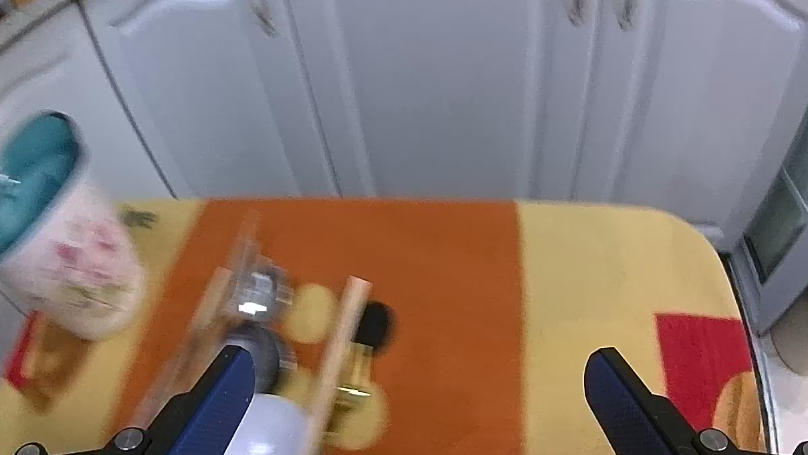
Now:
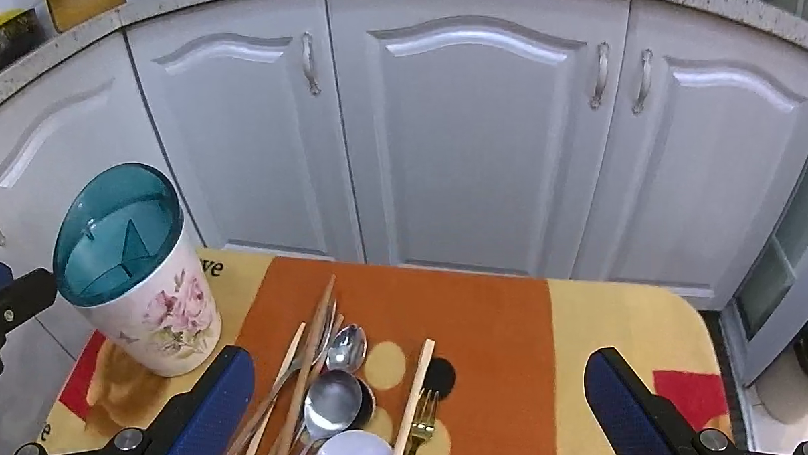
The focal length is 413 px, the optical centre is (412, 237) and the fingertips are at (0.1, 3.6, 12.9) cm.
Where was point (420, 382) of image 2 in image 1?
[348, 335]
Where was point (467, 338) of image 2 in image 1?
[415, 278]
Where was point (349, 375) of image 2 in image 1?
[260, 327]
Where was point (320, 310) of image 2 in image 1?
[238, 253]
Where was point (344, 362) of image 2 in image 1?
[261, 312]
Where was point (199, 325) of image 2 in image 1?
[114, 279]
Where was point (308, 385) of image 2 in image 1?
[218, 341]
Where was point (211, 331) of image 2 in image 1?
[133, 287]
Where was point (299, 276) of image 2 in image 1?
[229, 218]
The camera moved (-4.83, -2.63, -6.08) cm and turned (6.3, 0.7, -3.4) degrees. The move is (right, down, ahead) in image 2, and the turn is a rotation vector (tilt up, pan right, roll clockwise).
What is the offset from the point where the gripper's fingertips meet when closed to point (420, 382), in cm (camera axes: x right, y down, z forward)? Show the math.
In image 1: (348, 335)
Lens distortion: small
Corrected for the turn = (348, 335) rotated by (-6.3, -0.7, 3.4) degrees = (333, 380)
Disparity in x = 333 - 420 = -87 px
Pixels from centre = 333 - 412 = -79 px
Depth = (focal length · move right - pixels from centre · move ahead) / disparity = (413 · (-4.83) - (-79) · (-6.08)) / (-87) = (-1994.79 - 480.32) / (-87) = -2475.11 / (-87) = 28.4 cm
Right of the camera ≈ 0.6 cm
Down from the camera ≈ 10.5 cm
From the fingertips = (right, down, depth) - fingertips = (0.6, 10.5, 28.4) - (0.1, 3.6, 12.9) = (0.5, 6.9, 15.5) cm
If I closed now, would that point be between the fingertips? no
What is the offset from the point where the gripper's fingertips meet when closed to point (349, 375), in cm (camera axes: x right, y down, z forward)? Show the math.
In image 1: (260, 327)
Lens distortion: small
Corrected for the turn = (260, 327) rotated by (-6.3, -0.7, 3.4) degrees = (243, 367)
Disparity in x = 243 - 349 = -106 px
Pixels from centre = 243 - 412 = -169 px
Depth = (focal length · move right - pixels from centre · move ahead) / disparity = (413 · (-4.83) - (-169) · (-6.08)) / (-106) = (-1994.79 - 1027.52) / (-106) = -3022.31 / (-106) = 28.5 cm
Right of the camera ≈ -4.5 cm
Down from the camera ≈ 10.0 cm
From the fingertips = (right, down, depth) - fingertips = (-4.5, 10.0, 28.5) - (0.1, 3.6, 12.9) = (-4.6, 6.4, 15.6) cm
If I closed now, would that point be between the fingertips? no
